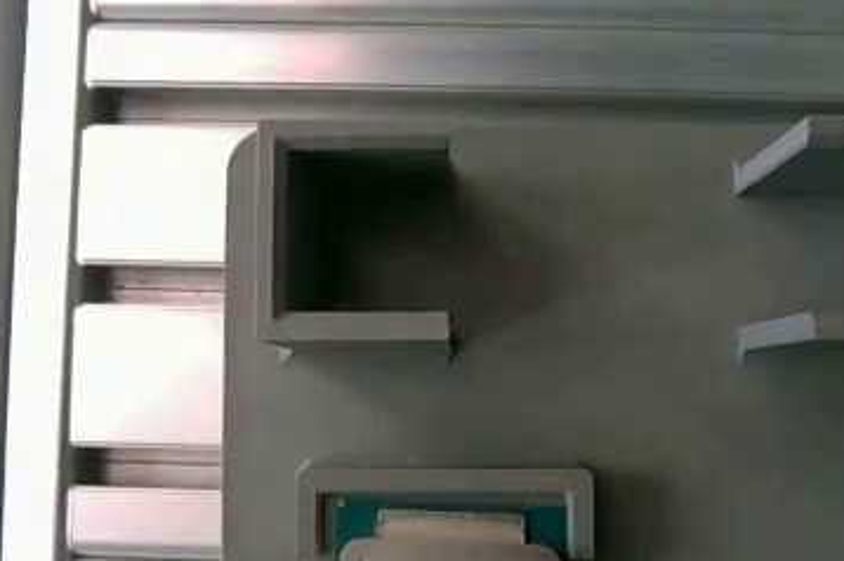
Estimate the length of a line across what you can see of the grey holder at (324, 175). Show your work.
Actual size ≈ 3.8 cm
Edge pixels: (353, 133), (353, 347)
Size in pixels = 347 - 133 = 214 px
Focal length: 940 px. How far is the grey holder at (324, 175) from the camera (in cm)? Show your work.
Distance from the camera = focal length · actual size / size in pixels = 940 · 3.8 / 214 = 16.7 cm
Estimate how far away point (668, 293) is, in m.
0.194
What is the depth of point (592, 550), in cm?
17.8
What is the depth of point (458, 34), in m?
0.205
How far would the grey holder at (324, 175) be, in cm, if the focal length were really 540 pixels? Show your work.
Distance from the camera = focal length · actual size / size in pixels = 540 · 3.8 / 214 = 9.6 cm
